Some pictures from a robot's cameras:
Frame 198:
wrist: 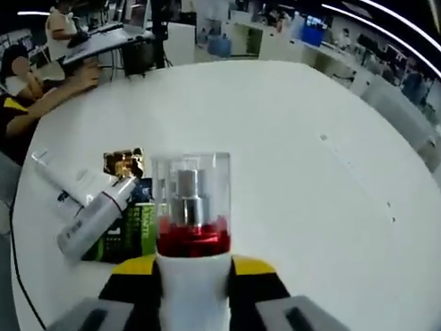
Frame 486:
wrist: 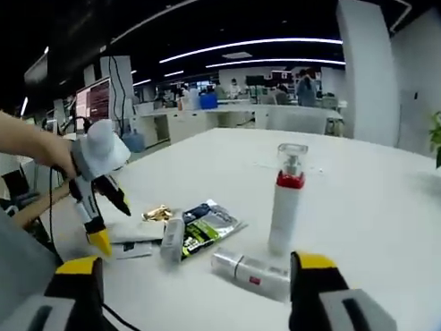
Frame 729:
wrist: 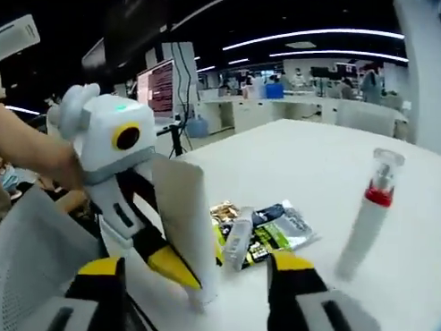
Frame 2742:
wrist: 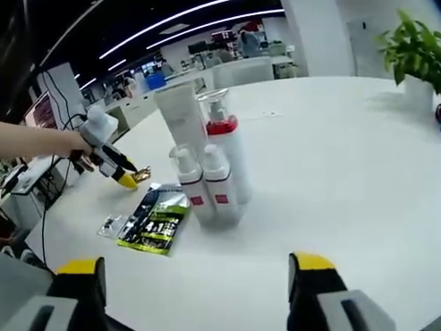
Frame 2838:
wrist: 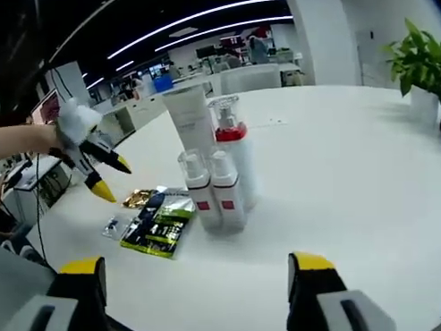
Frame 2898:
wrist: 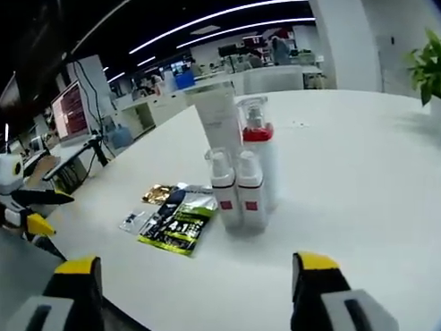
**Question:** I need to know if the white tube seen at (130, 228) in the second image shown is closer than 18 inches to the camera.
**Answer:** Yes.

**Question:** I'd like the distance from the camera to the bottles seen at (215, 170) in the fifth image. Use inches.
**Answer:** 8.6

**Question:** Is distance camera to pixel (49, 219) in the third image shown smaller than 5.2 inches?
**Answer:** No.

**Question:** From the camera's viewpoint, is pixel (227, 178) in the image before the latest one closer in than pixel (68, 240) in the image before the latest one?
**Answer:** Yes.

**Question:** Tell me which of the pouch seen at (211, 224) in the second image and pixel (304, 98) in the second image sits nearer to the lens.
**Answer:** pouch seen at (211, 224) in the second image

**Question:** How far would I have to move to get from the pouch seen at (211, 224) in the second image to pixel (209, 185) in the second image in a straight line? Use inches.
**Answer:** 7.0

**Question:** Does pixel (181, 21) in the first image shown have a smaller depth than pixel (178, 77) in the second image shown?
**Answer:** Yes.

